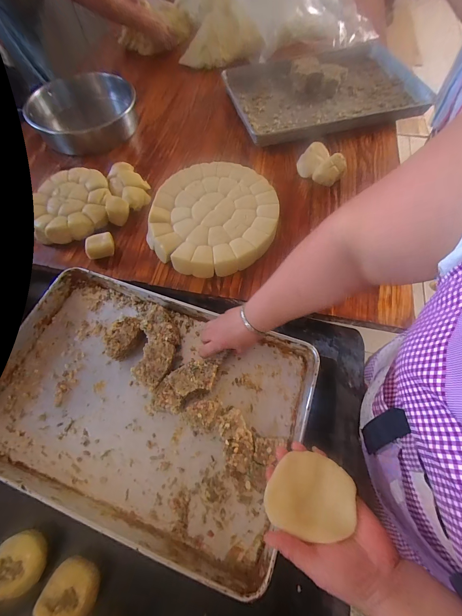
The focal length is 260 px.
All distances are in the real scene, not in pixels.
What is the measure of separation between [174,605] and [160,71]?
1.633 m

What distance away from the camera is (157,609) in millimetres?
490

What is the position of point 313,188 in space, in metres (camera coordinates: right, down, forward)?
(0.223, -0.322, 0.712)

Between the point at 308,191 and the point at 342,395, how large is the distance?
0.519 m

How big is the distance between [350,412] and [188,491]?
1.122 ft

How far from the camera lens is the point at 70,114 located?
0.934m

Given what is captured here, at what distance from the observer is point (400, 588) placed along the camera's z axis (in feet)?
0.823

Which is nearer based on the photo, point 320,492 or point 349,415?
point 320,492

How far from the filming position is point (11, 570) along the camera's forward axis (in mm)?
390

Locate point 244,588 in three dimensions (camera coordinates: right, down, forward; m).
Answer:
(0.020, 0.413, 0.389)

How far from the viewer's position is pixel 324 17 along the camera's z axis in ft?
3.397

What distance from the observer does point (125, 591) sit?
20.02 inches

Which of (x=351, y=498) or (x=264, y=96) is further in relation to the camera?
(x=264, y=96)

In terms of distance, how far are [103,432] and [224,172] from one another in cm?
66.2

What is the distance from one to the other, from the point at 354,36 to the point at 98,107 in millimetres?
1049

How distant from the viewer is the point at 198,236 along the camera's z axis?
24.16 inches

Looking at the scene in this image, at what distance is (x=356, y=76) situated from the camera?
0.950 m

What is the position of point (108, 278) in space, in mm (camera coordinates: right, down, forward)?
(-282, -68, 610)

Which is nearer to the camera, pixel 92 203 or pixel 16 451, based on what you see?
pixel 16 451

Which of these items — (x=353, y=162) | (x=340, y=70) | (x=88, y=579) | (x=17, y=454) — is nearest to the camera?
(x=88, y=579)

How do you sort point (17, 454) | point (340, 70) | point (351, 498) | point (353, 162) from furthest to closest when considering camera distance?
point (340, 70) → point (353, 162) → point (17, 454) → point (351, 498)

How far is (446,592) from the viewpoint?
0.798 ft

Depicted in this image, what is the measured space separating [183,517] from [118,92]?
127.5cm
